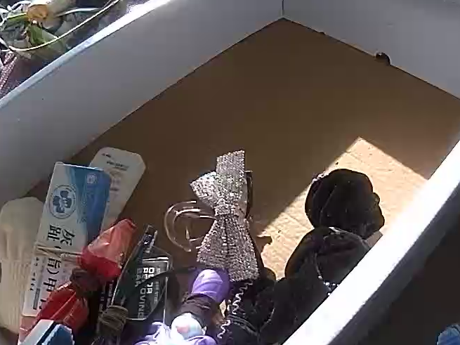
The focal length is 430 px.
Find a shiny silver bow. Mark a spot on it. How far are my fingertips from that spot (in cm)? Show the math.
Where the fingertips would meet: pixel (254, 319), depth ≈ 12.9 cm
Shiny silver bow: pixel (227, 249), depth ≈ 26.8 cm
Ahead = object depth − fingertip depth = 26.8 − 12.9 = 13.9 cm
Right of the fingertips ≈ -1.6 cm
Down from the fingertips ≈ -0.6 cm
Straight-line distance = √(ahead² + right² + down²) = √(13.9² + (-1.6)² + (-0.6)²) = 14.0 cm
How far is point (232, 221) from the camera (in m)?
0.271
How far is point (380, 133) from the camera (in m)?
0.362
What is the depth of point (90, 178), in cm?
28.0
